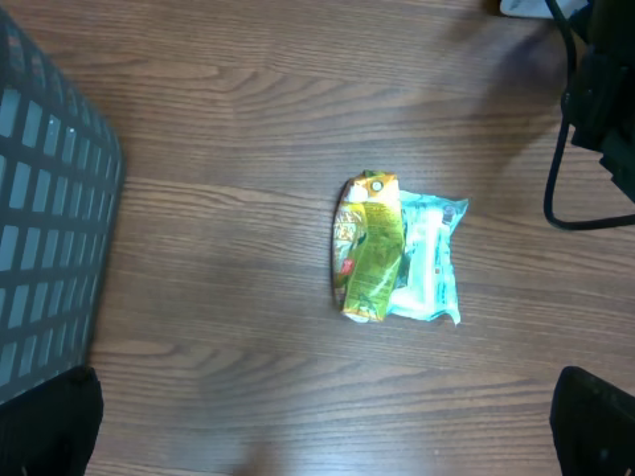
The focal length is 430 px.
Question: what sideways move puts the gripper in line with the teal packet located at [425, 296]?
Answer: 9.9 centimetres right

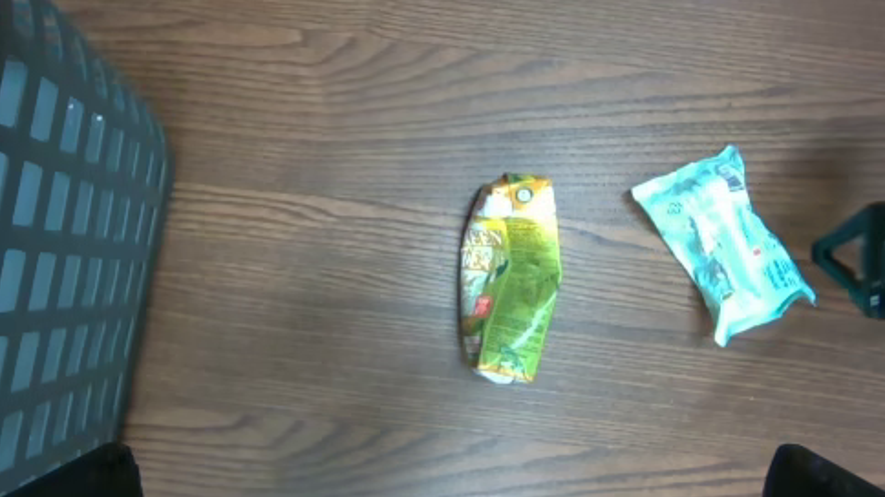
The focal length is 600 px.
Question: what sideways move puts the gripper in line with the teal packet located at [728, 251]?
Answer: 20.6 centimetres right

